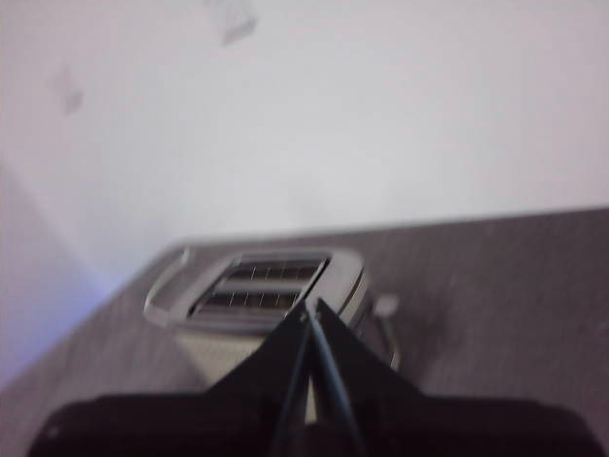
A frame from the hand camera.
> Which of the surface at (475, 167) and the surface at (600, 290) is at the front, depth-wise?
the surface at (600, 290)
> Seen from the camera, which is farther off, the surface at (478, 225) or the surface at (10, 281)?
the surface at (10, 281)
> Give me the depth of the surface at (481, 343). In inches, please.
22.1 in
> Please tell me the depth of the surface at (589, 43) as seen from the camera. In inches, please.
23.3 in
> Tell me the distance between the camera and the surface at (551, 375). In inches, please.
19.2 in
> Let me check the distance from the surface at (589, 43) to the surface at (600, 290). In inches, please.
13.2 in
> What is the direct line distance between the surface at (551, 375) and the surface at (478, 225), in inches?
13.5 in
